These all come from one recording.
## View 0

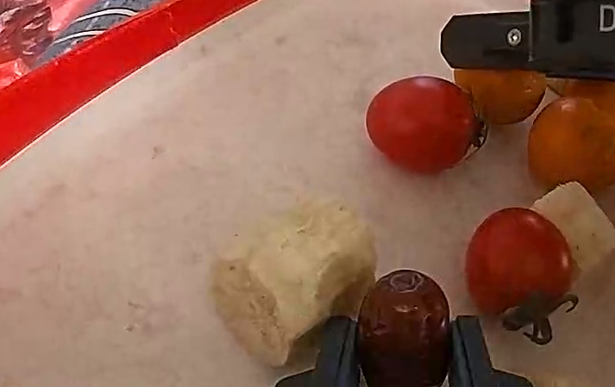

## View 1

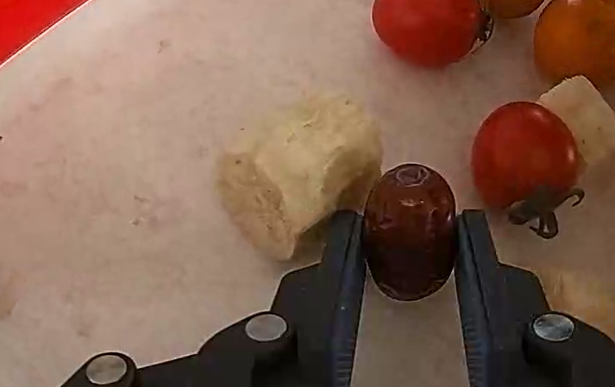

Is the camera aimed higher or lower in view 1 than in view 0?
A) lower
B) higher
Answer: A
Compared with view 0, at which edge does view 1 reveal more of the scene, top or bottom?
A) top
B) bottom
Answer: B
